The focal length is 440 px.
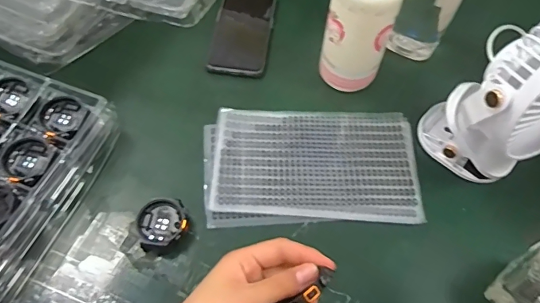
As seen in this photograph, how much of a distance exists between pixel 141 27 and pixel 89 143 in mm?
220

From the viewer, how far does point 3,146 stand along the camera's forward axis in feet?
1.455

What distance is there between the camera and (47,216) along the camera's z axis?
421 mm

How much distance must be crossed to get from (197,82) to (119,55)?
11.4 cm

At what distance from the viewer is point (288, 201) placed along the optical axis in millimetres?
471

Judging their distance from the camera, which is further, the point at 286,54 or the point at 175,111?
the point at 286,54

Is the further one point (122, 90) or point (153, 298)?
point (122, 90)

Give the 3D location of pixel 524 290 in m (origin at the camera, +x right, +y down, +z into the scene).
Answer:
(0.236, 0.129, 0.406)

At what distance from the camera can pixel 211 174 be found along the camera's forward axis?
48.0cm

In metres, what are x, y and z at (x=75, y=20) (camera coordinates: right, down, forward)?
(-0.219, -0.147, 0.494)

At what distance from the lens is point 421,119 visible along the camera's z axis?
21.11 inches

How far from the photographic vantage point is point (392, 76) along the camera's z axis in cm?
57.9

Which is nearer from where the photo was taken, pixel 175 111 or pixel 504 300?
pixel 504 300

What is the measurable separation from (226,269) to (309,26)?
0.398 metres

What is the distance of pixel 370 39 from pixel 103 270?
36.5 cm

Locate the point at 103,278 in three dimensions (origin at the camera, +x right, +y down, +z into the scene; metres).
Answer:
(-0.161, 0.122, 0.422)

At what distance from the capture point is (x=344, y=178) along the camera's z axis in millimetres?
489

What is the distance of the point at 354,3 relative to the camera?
443 mm

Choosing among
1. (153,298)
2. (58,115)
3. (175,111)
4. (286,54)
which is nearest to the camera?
(153,298)

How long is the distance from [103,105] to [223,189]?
0.154 meters

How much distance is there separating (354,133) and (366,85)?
0.080 metres

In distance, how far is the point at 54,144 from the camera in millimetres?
448

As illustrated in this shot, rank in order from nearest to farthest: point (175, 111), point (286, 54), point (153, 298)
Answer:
1. point (153, 298)
2. point (175, 111)
3. point (286, 54)
